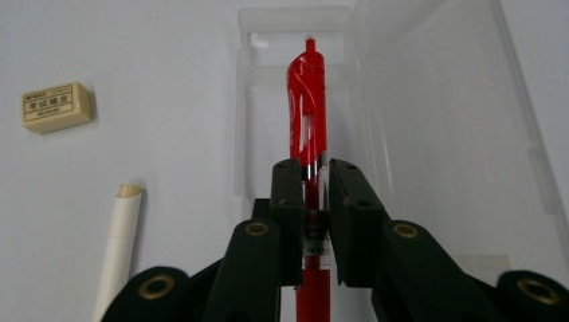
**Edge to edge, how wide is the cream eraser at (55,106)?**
2.4 cm

